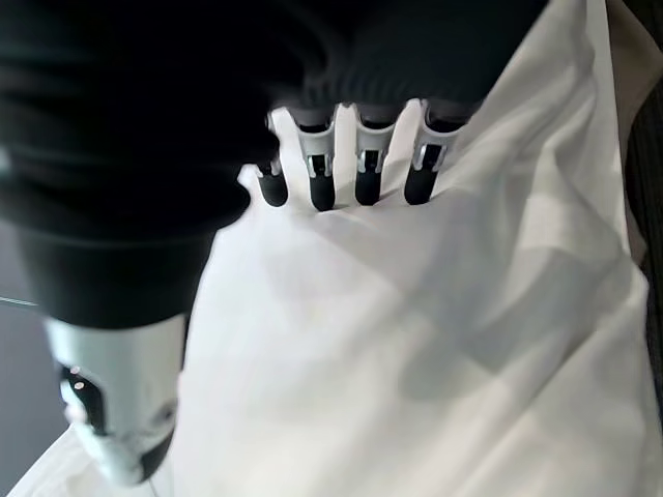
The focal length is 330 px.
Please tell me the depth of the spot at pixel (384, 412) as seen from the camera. 160 mm.
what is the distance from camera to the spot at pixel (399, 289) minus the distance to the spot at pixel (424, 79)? 94 mm.
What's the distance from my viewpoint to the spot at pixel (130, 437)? 81 mm.
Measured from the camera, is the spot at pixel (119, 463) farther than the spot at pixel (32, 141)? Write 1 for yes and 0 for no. 1
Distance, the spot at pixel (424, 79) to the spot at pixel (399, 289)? 111 mm.
